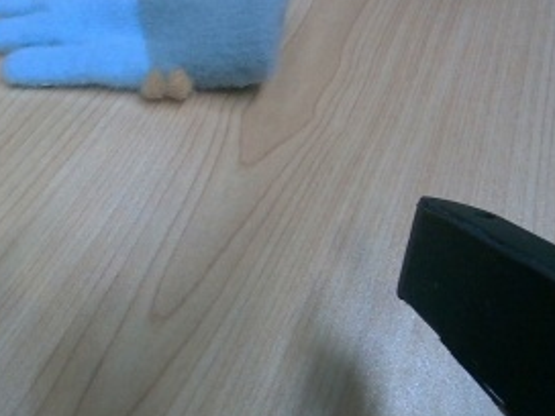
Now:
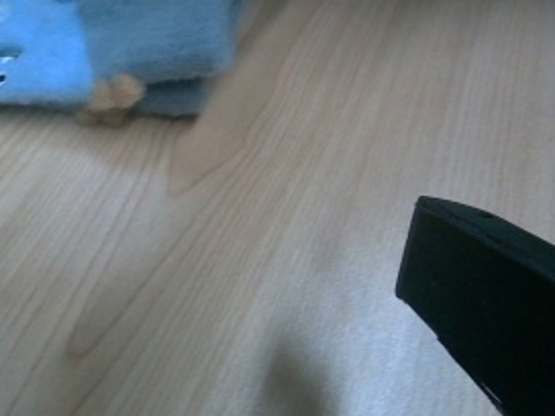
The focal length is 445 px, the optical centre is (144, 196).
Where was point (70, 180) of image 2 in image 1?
[141, 153]
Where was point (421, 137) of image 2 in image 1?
[501, 104]
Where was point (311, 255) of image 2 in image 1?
[394, 220]
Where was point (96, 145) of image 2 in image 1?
[164, 120]
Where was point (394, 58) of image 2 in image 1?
[464, 29]
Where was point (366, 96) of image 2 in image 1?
[437, 67]
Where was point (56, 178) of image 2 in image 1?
[126, 151]
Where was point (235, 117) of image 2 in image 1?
[302, 90]
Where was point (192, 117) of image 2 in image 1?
[258, 92]
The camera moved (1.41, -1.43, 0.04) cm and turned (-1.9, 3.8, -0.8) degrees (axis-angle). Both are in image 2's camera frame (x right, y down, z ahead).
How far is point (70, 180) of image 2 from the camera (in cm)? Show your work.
Match in image 1: (141, 153)
Lens distortion: small
With the camera's turn undone = (141, 153) rotated by (1.9, -3.8, 0.8) degrees = (112, 138)
Parallax in x = 112 − 70 = 42 px
Pixels from centre = 112 − 144 = -32 px
Depth = (focal length × move right − pixels from centre × move ahead) ÷ parallax = (445 × 1.41 − (-32) × 0.04) ÷ 42 = (627.45 − (-1.28)) ÷ 42 = 628.73 ÷ 42 = 15.0 cm
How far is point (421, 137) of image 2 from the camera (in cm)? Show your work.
Match in image 1: (501, 104)
Lens distortion: small
With the camera's turn undone = (501, 104) rotated by (1.9, -3.8, 0.8) degrees = (458, 98)
Parallax in y = 98 − 137 = -39 px
Pixels from centre = 98 − 196 = -98 px
Depth = (focal length × move down − pixels from centre × move ahead) ÷ parallax = (445 × (-1.43) − (-98) × 0.04) ÷ (-39) = (-636.35 − (-3.92)) ÷ (-39) = -632.43 ÷ (-39) = 16.2 cm
